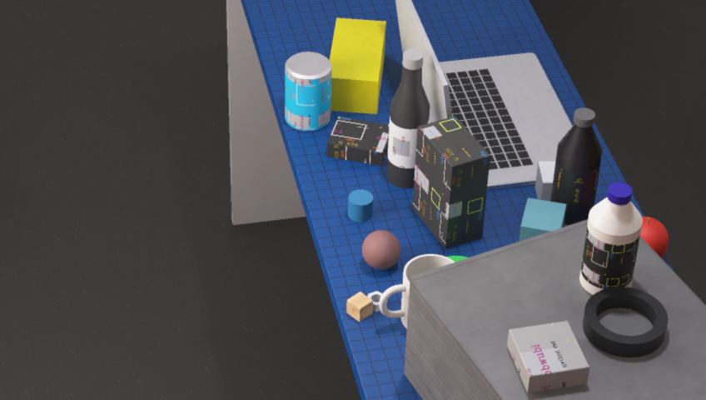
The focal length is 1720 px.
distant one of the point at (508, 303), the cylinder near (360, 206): the cylinder near (360, 206)
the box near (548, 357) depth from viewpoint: 210 cm
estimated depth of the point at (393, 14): 304 cm
